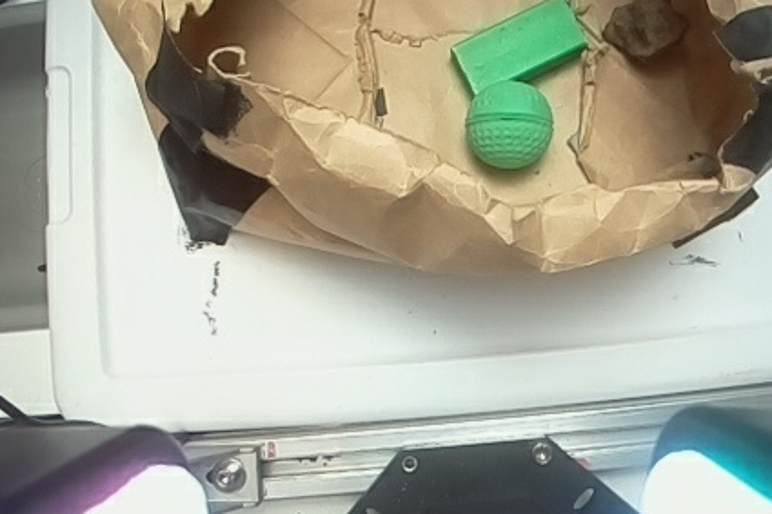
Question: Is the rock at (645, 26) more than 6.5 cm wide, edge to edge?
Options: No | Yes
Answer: No

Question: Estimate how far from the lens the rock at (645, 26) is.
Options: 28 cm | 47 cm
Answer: 28 cm

